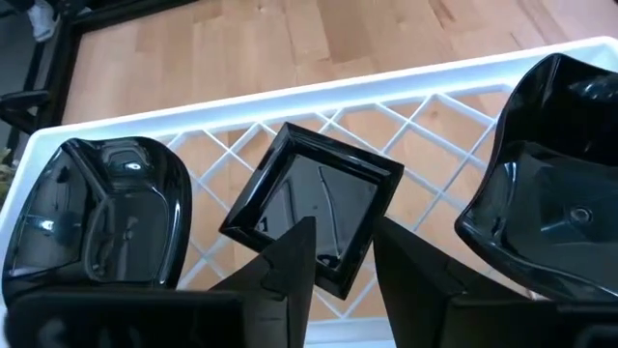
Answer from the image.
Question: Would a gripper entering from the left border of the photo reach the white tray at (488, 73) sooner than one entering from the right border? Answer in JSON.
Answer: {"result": "no"}

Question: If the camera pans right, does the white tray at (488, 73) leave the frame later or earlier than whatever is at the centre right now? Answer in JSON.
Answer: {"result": "later"}

